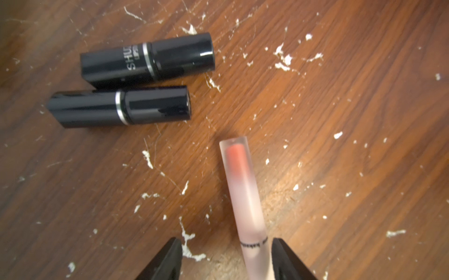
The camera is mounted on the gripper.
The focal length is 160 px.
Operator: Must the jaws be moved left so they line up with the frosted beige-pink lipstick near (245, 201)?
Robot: No.
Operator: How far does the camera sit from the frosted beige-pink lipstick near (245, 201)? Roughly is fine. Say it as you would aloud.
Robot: Ten centimetres.
